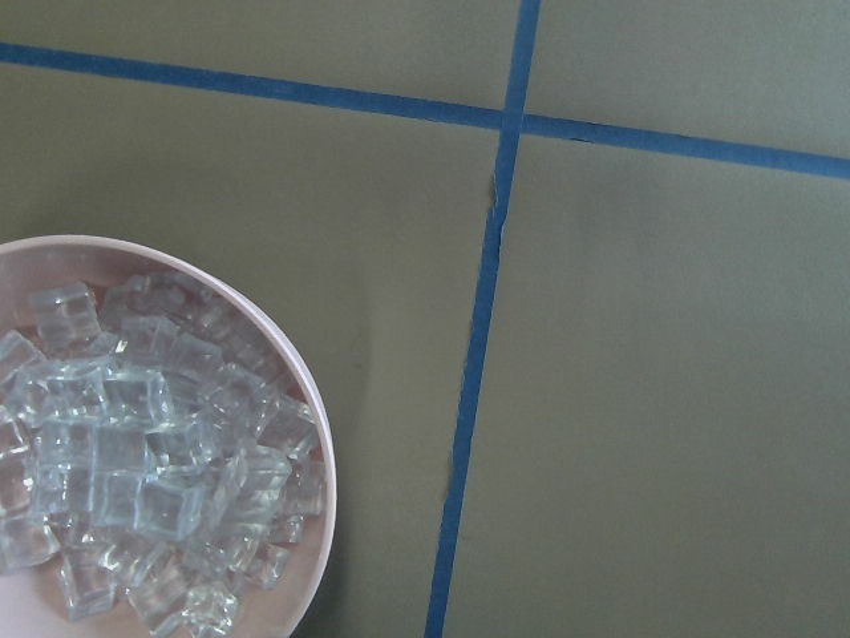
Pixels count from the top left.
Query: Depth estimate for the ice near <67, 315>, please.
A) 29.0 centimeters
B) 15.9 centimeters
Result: A
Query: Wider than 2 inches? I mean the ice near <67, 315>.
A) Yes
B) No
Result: B
